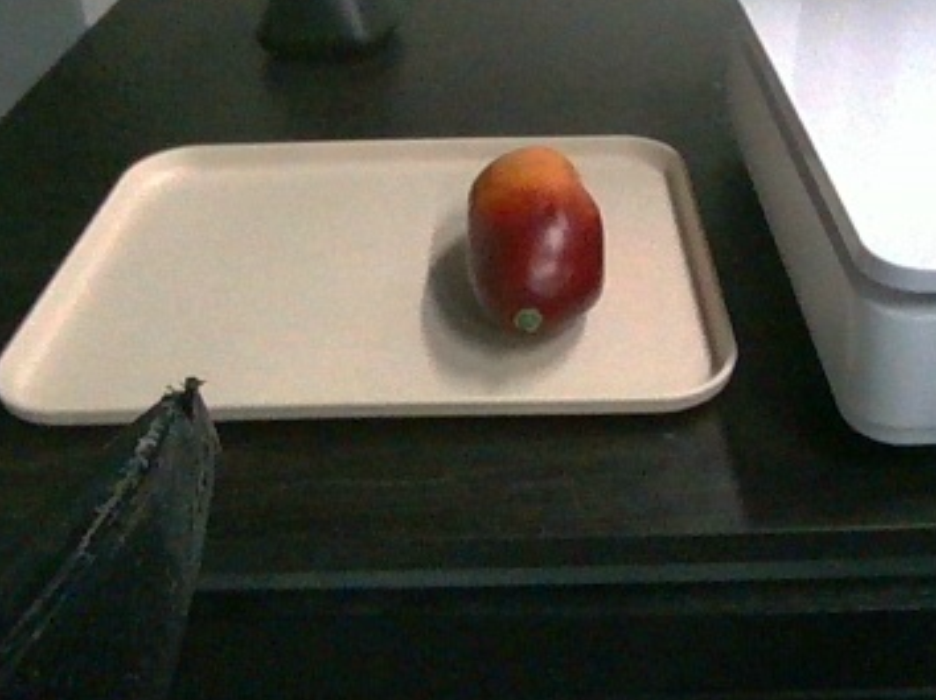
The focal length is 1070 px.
The mango @ (538,241) sits on which side of the fingers, left or right?
Left
Give me the side offset to the tray @ (255,278), measured from the fingertips. In meters, please. Round it.
0.14 meters left
Determine the axial distance between the fingertips and the mango @ (538,241). In meters, please. Round it.
0.29 meters
The tray @ (255,278): how far in front of the fingers, along the direction the hand points? In meters, please. Round it.
0.34 meters
